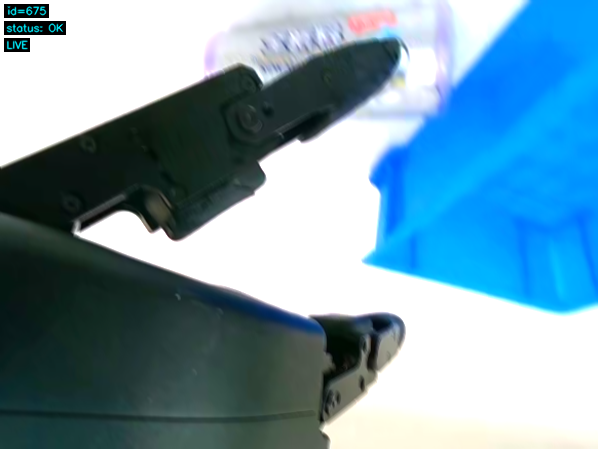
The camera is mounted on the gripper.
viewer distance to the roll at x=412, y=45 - 15.8 centimetres
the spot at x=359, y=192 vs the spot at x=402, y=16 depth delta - 16.9 centimetres
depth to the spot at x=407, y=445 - 51.1 centimetres
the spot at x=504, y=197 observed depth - 28.8 centimetres
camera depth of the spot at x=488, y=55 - 19.3 centimetres
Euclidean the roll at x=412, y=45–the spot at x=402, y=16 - 1.3 centimetres
